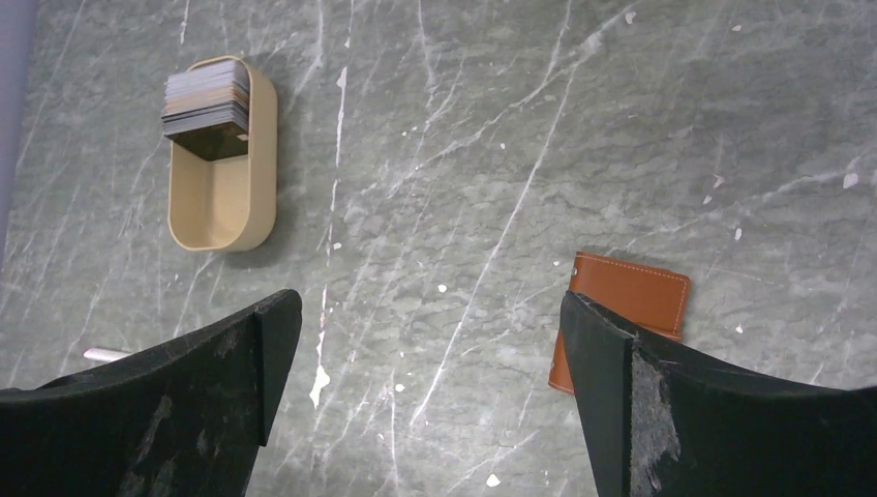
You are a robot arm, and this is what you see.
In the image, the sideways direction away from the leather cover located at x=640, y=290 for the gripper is left.
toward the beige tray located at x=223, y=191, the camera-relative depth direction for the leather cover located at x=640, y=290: farther
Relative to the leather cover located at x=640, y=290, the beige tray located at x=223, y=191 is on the left in the image.
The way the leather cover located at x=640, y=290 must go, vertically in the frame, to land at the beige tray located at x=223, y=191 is up.
